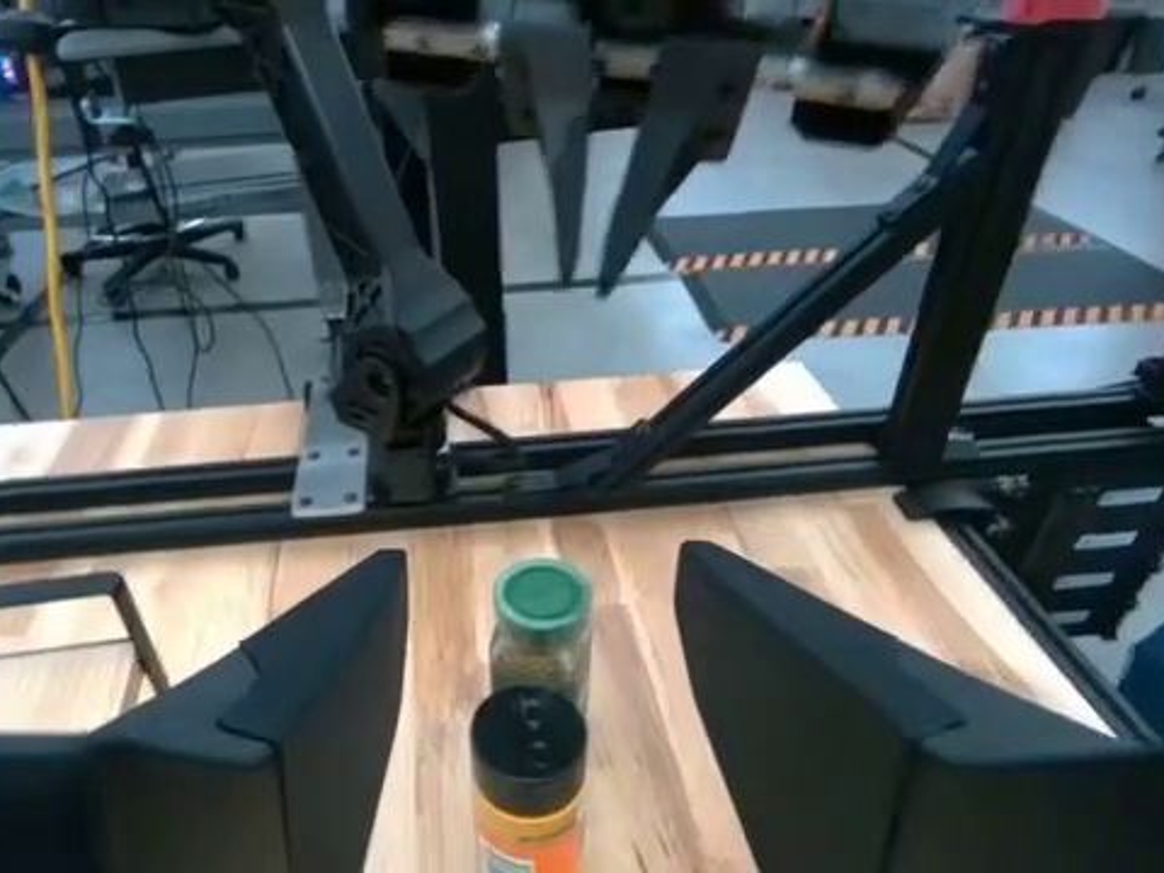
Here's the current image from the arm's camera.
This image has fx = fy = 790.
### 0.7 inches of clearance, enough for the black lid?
Nope

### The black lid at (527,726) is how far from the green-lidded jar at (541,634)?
2.2 inches

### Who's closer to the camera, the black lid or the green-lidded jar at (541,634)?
The black lid

